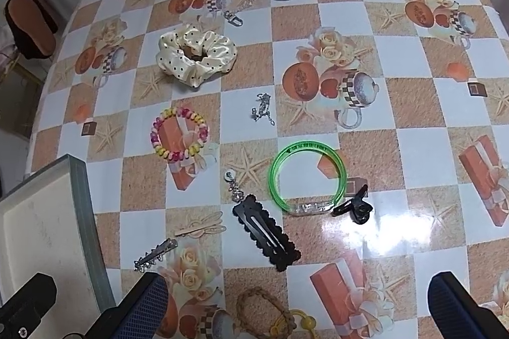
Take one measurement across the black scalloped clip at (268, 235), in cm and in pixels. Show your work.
True size: about 7.9 cm
Opposite edges: (241, 201), (290, 264)
Size in the image = sqrt((290 - 241)^2 + (264 - 201)^2) = 80 px
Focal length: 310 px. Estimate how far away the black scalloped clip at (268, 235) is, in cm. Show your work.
Distance = focal length * true size / size in the image = 310 * 7.9 / 80 = 30.6 cm
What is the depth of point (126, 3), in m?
0.402
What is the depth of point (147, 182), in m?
0.327
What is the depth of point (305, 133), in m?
0.327
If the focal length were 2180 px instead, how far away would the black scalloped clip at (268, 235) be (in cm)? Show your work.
Distance = focal length * true size / size in the image = 2180 * 7.9 / 80 = 215.3 cm
